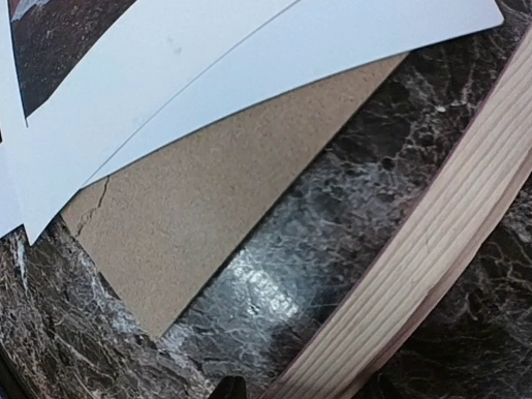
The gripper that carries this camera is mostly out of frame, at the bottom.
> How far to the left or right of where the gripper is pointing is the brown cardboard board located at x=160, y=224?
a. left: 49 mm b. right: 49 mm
a.
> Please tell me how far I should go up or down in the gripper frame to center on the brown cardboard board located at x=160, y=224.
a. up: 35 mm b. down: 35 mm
a.
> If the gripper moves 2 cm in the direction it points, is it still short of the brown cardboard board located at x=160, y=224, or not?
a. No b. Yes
b.
